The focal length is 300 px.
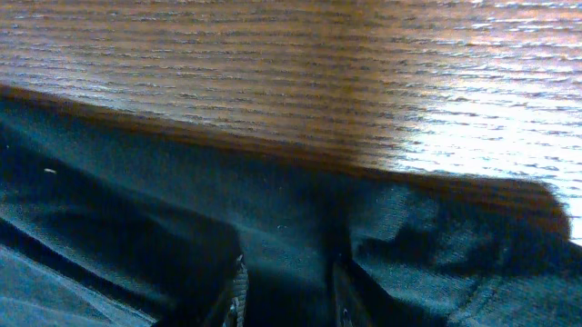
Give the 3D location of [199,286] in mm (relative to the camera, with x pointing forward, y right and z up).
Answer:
(109, -33, -46)

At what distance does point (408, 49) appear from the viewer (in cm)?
6.4

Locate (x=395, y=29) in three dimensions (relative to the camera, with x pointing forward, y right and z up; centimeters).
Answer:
(6.3, 2.3, 2.9)

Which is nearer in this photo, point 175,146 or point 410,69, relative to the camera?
point 410,69

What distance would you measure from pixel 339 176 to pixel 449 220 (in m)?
0.031

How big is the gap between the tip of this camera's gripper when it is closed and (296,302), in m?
0.018

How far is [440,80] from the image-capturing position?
66 millimetres

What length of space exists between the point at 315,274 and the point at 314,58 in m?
0.067

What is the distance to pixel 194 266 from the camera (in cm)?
10.7

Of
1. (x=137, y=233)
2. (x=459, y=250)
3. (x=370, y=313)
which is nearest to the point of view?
(x=370, y=313)

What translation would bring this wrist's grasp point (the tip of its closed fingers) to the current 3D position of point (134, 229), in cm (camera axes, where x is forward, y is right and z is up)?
(1.0, -5.5, 1.1)

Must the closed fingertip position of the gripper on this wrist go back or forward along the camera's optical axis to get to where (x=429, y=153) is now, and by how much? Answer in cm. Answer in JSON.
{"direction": "back", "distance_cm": 2.1}

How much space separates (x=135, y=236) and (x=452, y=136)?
10.6 centimetres

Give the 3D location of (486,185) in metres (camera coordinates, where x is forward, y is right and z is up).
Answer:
(0.075, 0.051, -0.006)

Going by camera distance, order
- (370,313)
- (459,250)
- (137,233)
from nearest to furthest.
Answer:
(370,313)
(459,250)
(137,233)

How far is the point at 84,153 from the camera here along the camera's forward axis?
94mm

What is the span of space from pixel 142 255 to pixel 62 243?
0.030 m

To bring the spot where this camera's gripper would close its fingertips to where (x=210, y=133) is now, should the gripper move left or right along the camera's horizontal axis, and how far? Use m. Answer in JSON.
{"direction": "left", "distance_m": 0.022}

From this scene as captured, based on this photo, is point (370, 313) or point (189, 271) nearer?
point (370, 313)

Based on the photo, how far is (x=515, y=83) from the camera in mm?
63

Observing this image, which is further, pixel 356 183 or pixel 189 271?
pixel 189 271

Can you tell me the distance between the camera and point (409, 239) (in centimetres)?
8.3

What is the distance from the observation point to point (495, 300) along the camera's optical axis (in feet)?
0.270

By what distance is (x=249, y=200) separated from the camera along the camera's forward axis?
8.8 centimetres

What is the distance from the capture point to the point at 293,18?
66mm

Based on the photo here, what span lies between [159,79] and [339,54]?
0.048m

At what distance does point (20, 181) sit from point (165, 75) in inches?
2.83
